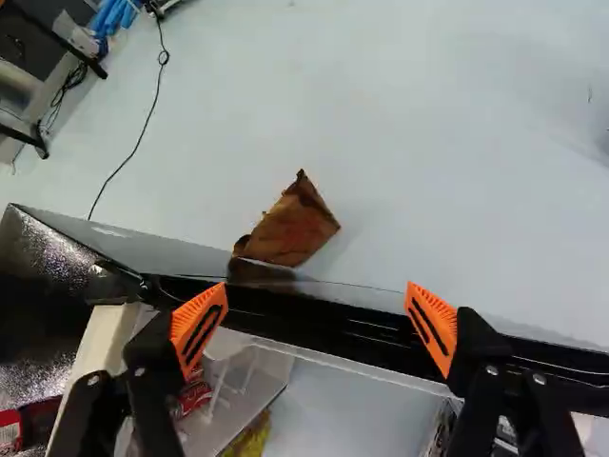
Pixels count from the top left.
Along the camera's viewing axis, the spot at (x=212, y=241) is 125.0 centimetres out.
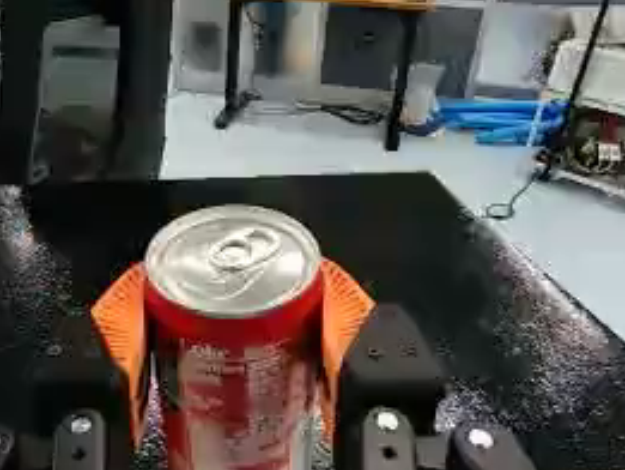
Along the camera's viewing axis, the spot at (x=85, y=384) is 13.1 centimetres out.
